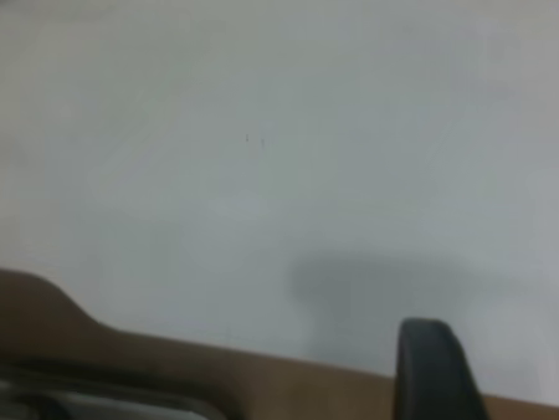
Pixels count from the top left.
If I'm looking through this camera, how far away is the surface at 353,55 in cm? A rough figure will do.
roughly 47 centimeters
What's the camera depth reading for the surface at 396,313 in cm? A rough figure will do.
roughly 46 centimeters
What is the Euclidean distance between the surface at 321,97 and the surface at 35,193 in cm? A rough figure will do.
roughly 19 centimeters
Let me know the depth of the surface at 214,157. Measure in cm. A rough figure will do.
roughly 46 centimeters
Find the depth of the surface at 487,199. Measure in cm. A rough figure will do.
roughly 47 centimeters
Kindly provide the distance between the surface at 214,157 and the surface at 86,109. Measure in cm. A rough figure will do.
roughly 8 centimeters
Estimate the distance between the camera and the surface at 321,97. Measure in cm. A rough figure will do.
roughly 47 centimeters
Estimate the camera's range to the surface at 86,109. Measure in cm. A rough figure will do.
roughly 46 centimeters
